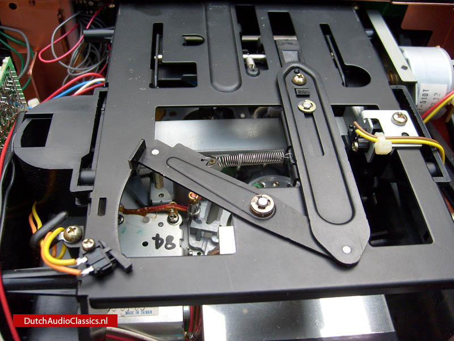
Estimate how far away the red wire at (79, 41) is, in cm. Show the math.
Edge pixels: (37, 53), (104, 6)
Actual size ≈ 4.3 cm
Apparent size = √((104 − 37)² + (53 − 6)²) = 82 px
Focal length ≈ 460 px
Depth = focal length × actual size ÷ apparent size = 460 × 4.3 ÷ 82 = 24.1 cm
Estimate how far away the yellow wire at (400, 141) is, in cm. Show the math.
Edge pixels: (357, 135), (444, 151)
Actual size ≈ 3.3 cm
Apparent size = √((444 − 357)² + (151 − 135)²) = 88 px
Depth = focal length × actual size ÷ apparent size = 460 × 3.3 ÷ 88 = 17.2 cm
